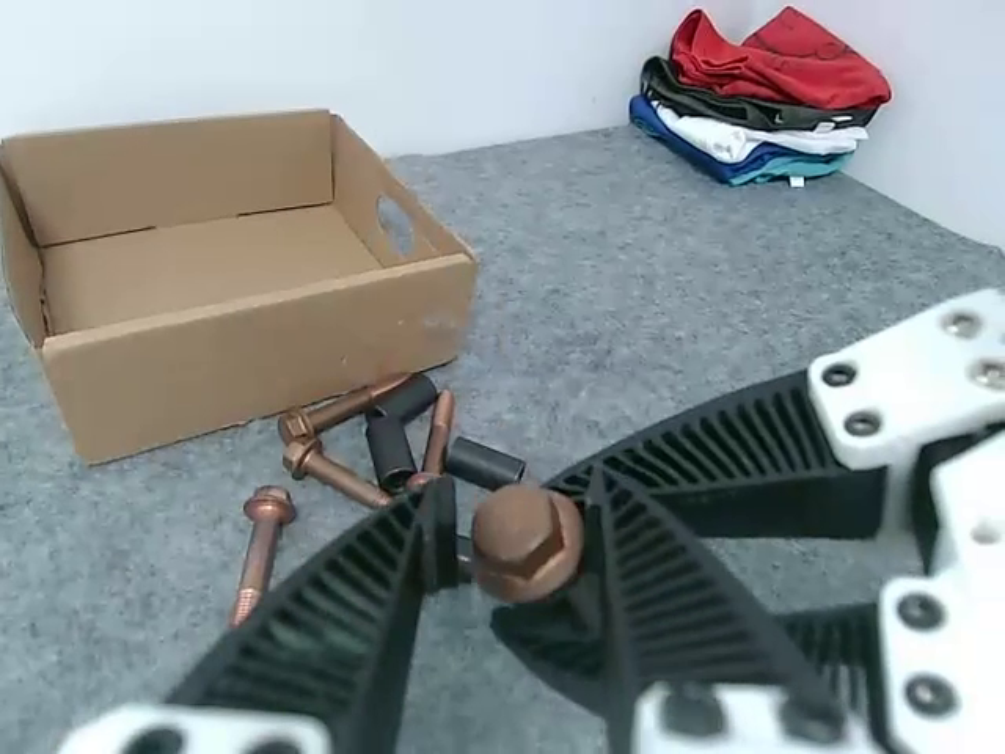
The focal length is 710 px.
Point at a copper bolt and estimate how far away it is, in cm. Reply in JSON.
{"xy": [305, 459], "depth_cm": 31.2}
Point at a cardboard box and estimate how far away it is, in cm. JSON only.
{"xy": [211, 278], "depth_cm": 41.8}
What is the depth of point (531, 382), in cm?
39.2
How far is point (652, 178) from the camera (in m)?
0.62
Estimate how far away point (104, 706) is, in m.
0.24
